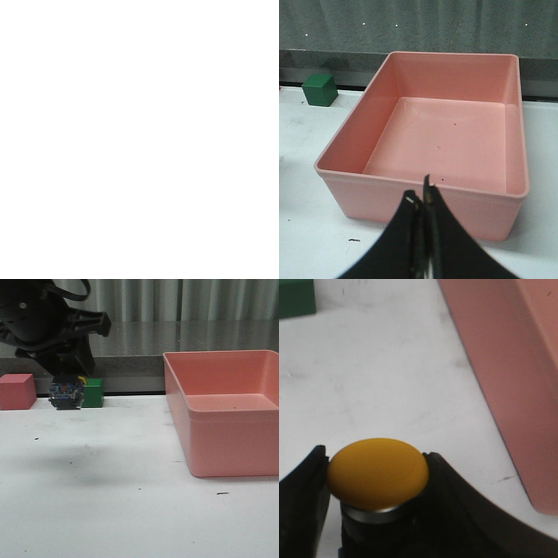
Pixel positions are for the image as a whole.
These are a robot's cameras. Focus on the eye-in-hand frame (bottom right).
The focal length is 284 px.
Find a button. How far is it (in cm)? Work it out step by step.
Pixel: (378, 473)
Opposite edges: (328, 474), (428, 474)
Size in the image = 428 - 328 = 100 px
Physical size ≈ 3.8 cm
Depth = focal length · physical size / size in the image = 284 · 3.8 / 100 = 10.8 cm
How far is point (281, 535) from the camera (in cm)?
6.4
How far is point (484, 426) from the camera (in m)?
0.278
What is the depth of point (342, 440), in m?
0.258
